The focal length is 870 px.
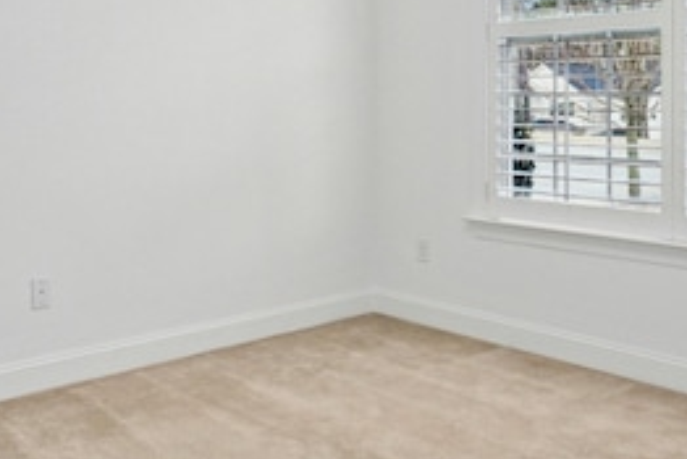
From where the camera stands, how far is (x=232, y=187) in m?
4.14

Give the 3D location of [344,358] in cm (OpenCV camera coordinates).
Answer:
(0, 56, 405)

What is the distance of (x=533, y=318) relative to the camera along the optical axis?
418 centimetres

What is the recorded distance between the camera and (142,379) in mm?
3703

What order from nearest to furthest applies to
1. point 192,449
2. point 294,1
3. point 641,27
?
point 192,449
point 641,27
point 294,1

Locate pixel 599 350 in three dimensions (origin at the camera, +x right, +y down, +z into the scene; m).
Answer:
(1.08, 0.49, 3.93)

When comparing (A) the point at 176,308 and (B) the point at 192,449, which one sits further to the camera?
(A) the point at 176,308

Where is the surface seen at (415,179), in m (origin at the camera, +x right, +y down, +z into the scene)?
(0.37, -0.27, 4.62)

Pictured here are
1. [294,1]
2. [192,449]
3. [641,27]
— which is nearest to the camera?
[192,449]

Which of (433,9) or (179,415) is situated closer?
(179,415)

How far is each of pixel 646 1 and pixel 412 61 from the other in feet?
4.20

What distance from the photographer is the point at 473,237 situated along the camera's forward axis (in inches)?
172

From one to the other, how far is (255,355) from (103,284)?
2.59 ft

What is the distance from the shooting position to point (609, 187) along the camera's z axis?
12.6ft

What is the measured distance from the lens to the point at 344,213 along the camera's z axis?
4.72 m

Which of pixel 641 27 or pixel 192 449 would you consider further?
pixel 641 27

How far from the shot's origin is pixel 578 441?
124 inches

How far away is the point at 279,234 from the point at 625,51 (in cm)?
183

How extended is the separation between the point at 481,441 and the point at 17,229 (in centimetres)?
189

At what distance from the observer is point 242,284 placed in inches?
168

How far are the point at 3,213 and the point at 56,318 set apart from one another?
50 centimetres

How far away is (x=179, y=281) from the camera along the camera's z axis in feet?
13.1

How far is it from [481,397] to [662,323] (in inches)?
32.1
